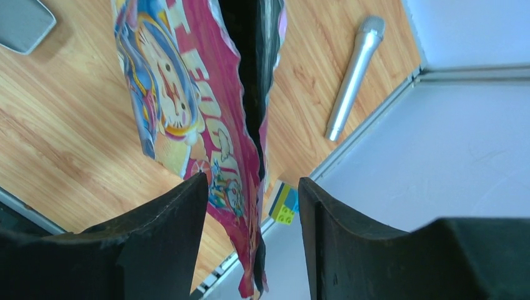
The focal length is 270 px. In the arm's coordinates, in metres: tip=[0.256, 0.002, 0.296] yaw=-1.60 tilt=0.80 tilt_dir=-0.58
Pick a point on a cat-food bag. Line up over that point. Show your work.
Cat-food bag: pixel (197, 62)
Where the gripper would land: (251, 180)
Gap right in the picture ≈ -0.022 m
Gap up in the picture ≈ 0.064 m
Picture right, in the arm's axes = (cos(yaw), sin(yaw)) = (cos(-1.60), sin(-1.60)) = (-0.029, -1.000)
Picture up, in the arm's axes = (-sin(yaw), cos(yaw)) = (1.000, -0.029)
Move = gap right × picture right + gap up × picture up = -0.022 × (-0.029, -1.000) + 0.064 × (1.000, -0.029) = (0.065, 0.020) m
Goal = tip + move = (0.256, 0.002) + (0.065, 0.020) = (0.321, 0.022) m
Length of the move = √(0.065² + 0.020²) = 0.068 m
Lined up before the move (within 0.02 m)? 0.068 ≥ 0.02, so no
